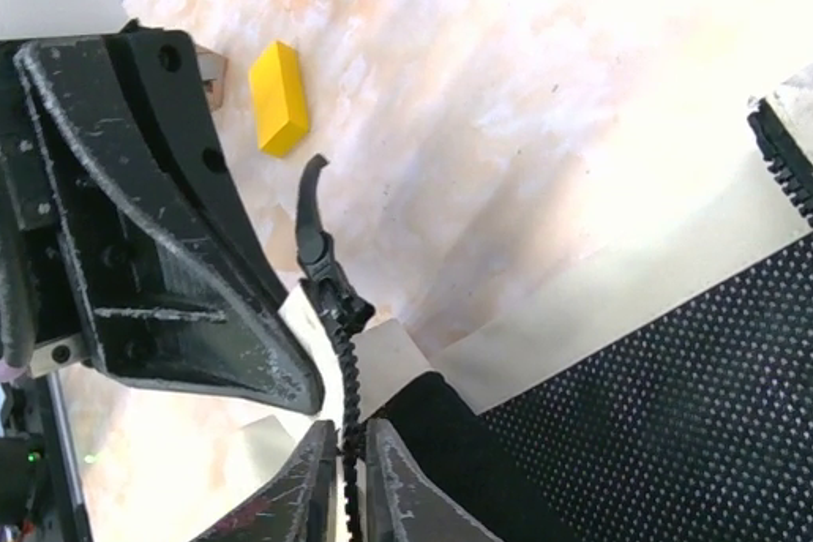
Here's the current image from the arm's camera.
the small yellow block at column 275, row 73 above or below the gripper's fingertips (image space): above
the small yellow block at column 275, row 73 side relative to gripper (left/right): left
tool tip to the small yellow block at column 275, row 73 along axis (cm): 22.6
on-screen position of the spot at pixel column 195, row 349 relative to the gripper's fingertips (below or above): above
